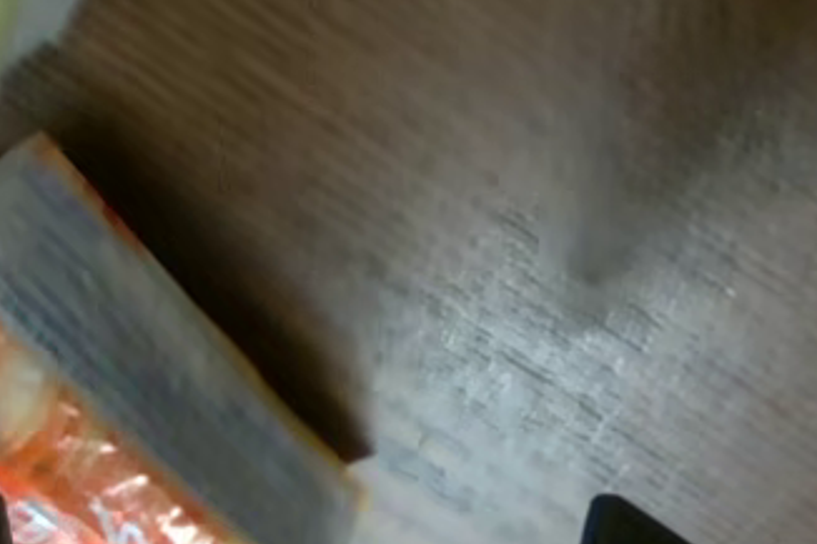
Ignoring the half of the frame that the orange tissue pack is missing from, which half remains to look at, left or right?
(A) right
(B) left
B
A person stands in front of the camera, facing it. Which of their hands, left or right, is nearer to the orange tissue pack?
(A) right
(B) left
A
